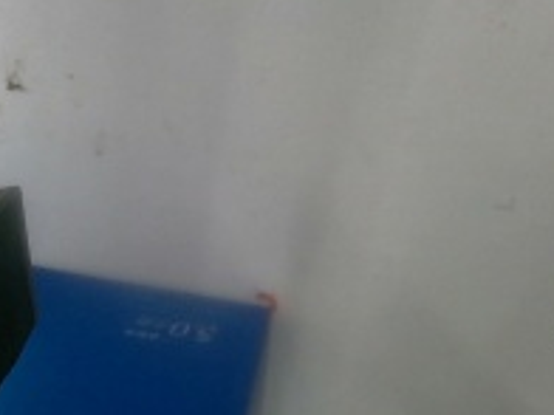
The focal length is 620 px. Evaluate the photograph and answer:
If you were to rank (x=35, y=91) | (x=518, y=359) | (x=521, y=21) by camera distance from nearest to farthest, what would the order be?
(x=521, y=21), (x=35, y=91), (x=518, y=359)

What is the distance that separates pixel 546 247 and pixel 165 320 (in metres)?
0.151

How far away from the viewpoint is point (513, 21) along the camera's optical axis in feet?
0.700

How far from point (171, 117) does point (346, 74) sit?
0.226 feet

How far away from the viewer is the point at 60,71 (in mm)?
235

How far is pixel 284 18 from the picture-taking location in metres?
0.220

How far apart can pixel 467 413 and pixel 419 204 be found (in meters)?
0.101

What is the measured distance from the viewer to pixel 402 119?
0.229m

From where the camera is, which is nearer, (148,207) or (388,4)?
(388,4)

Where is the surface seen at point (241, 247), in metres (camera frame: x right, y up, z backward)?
(-0.015, -0.016, -0.255)

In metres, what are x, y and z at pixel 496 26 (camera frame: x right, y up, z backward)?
(0.075, 0.063, -0.215)

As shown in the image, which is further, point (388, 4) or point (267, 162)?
point (267, 162)

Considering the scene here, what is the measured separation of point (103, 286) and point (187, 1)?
0.123 meters

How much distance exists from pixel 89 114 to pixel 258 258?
9.0cm

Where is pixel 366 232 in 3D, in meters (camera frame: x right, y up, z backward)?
(0.035, -0.010, -0.247)

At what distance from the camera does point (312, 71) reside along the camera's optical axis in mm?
226

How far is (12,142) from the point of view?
0.814ft

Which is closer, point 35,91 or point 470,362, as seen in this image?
point 35,91

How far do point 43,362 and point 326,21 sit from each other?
0.512 ft

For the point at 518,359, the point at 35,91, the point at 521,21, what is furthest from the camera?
the point at 518,359

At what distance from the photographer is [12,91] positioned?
240 mm

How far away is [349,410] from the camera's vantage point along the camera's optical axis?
28.0 centimetres

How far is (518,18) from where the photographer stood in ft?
0.699
